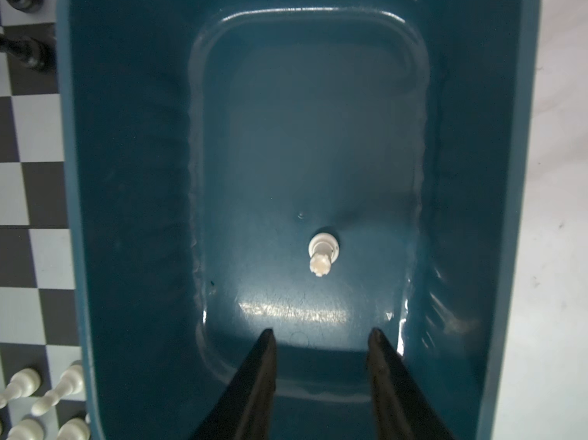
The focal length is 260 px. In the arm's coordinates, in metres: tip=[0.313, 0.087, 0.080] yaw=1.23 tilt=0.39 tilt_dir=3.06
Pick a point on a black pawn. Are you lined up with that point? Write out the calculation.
Black pawn: pixel (28, 49)
Spot straight below the gripper: (328, 273)
Error right in the picture ≈ -0.159 m
Error up in the picture ≈ 0.120 m
Picture right, in the arm's axes = (cos(yaw), sin(yaw)) = (cos(1.23), sin(1.23)) = (0.334, 0.942)
Picture up, in the arm's axes = (-sin(yaw), cos(yaw)) = (-0.942, 0.334)
Move = error right · picture right + error up · picture up = -0.159 · (0.334, 0.942) + 0.120 · (-0.942, 0.334) = (-0.166, -0.110) m
New position = tip + move = (0.313, 0.087) + (-0.166, -0.110) = (0.147, -0.023) m
Distance to move = √((-0.166)² + (-0.110)²) = 0.199 m
Lined up (within 0.02 m)? 0.199 ≥ 0.02, so no
